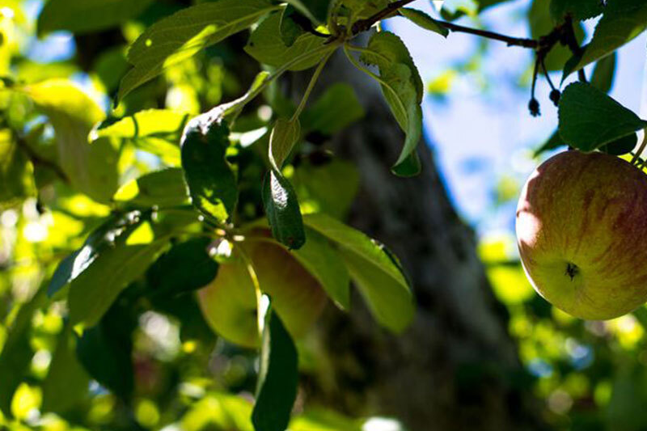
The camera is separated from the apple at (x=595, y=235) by 60.3 cm.
